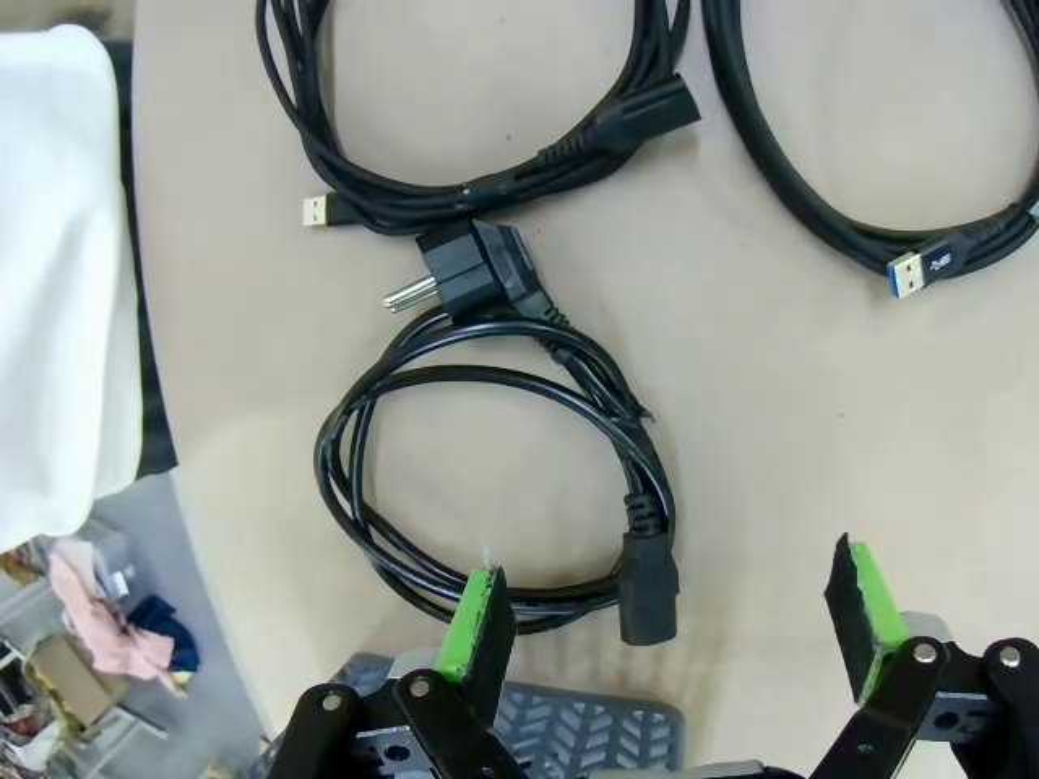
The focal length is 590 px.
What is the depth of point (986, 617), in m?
0.211
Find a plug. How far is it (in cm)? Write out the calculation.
Pixel: (478, 260)
Edge pixels: (470, 221), (470, 315)
Span in pixels = 315 - 221 = 94 px
Real span ~ 3.3 cm
Depth = focal length * real span / span in pixels = 590 * 3.3 / 94 = 20.7 cm
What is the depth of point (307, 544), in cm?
30.3
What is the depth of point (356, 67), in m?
0.213
